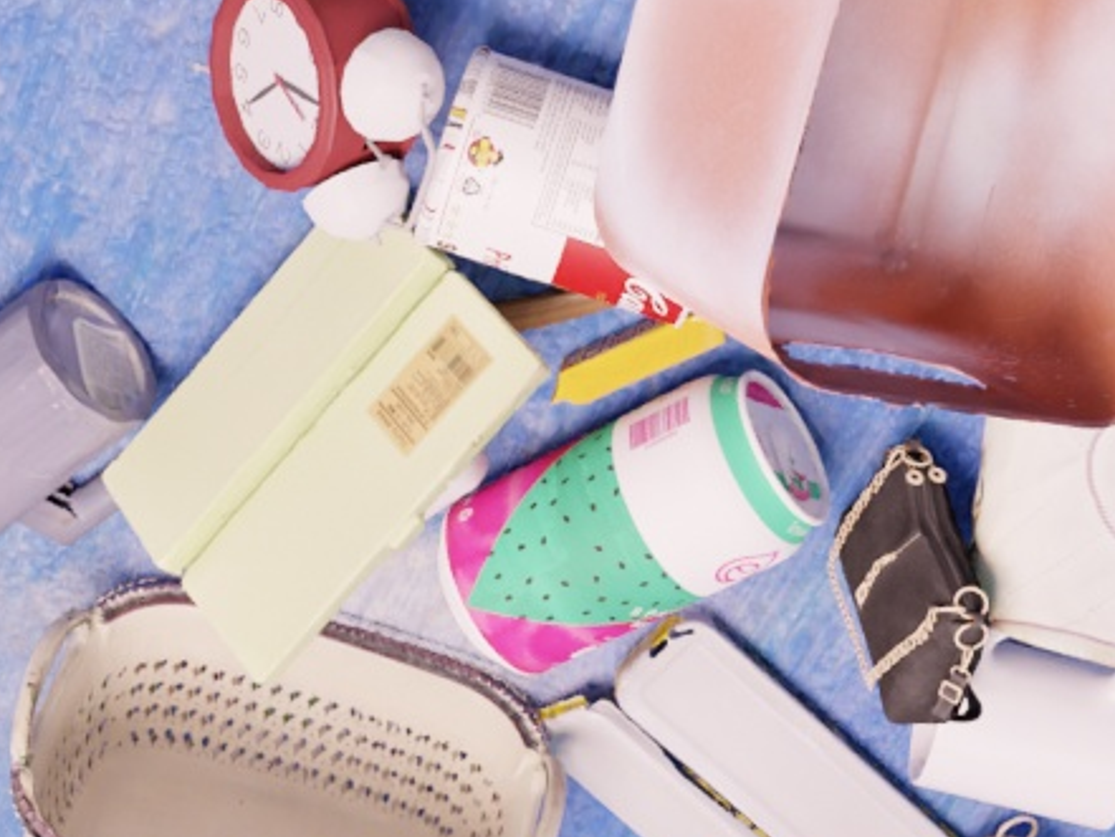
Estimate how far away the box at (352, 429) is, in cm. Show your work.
Edge pixels: (461, 272), (184, 591)
Actual span ≈ 18.1 cm
Span in pixels = √((461 − 184)² + (591 − 272)²) = 422 px
Focal length ≈ 2320 px
Depth = focal length × actual span ÷ span in pixels = 2320 × 18.1 ÷ 422 = 99.5 cm
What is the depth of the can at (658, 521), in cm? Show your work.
Edge pixels: (454, 612), (811, 433)
Actual span ≈ 17.9 cm
Span in pixels = √((811 − 454)² + (612 − 433)²) = 399 px
Depth = focal length × actual span ÷ span in pixels = 2320 × 17.9 ÷ 399 = 104.1 cm
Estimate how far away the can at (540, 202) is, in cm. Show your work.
Edge pixels: (410, 219), (683, 307)
Actual span ≈ 12.0 cm
Span in pixels = √((683 − 410)² + (307 − 219)²) = 287 px
Depth = focal length × actual span ÷ span in pixels = 2320 × 12.0 ÷ 287 = 97.0 cm
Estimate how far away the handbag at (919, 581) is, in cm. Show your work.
Edge pixels: (888, 449), (977, 715)
Actual span ≈ 12.3 cm
Span in pixels = √((977 − 888)² + (715 − 449)²) = 280 px
Depth = focal length × actual span ÷ span in pixels = 2320 × 12.3 ÷ 280 = 101.9 cm
